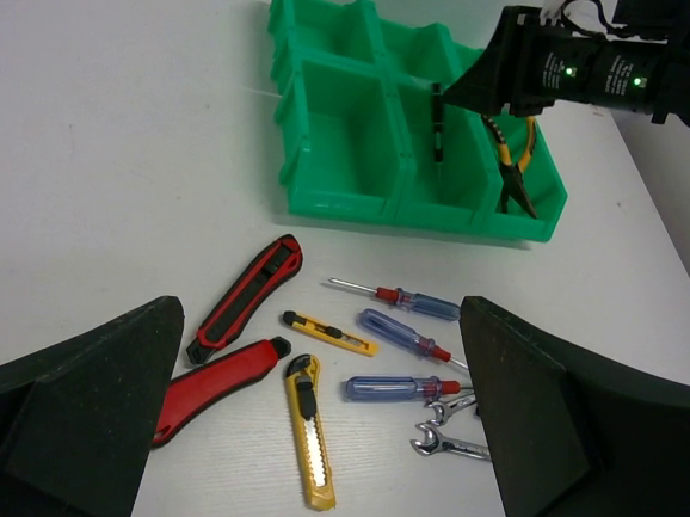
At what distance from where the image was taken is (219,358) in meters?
0.384

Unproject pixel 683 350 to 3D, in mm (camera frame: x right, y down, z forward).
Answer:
(490, 133, 675)

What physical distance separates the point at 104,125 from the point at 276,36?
24.2 centimetres

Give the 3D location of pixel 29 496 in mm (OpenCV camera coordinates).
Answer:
(-52, 39, 76)

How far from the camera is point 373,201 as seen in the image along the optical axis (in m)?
0.500

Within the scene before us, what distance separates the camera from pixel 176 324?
0.144 meters

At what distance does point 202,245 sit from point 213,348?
10.7 cm

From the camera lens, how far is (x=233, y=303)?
0.410 m

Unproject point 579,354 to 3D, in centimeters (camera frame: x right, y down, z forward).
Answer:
(4.8, 2.0, 9.6)

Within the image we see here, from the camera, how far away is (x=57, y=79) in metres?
0.460

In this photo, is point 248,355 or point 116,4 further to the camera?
point 116,4

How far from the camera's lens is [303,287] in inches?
18.34

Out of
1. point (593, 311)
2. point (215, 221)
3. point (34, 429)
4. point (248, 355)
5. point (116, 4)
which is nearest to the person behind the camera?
point (34, 429)

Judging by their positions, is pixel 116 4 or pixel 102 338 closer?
pixel 102 338

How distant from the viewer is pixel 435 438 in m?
0.444

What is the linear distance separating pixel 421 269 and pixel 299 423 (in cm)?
23.1

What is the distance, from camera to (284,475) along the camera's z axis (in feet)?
1.239

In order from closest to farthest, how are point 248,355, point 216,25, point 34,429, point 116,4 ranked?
point 34,429
point 248,355
point 116,4
point 216,25

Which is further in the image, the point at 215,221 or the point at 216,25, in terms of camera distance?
the point at 216,25

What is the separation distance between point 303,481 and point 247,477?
0.047 metres

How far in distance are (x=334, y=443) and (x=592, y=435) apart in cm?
36.1

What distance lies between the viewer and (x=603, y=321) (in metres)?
0.629

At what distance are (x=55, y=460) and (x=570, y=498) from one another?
3.63 inches
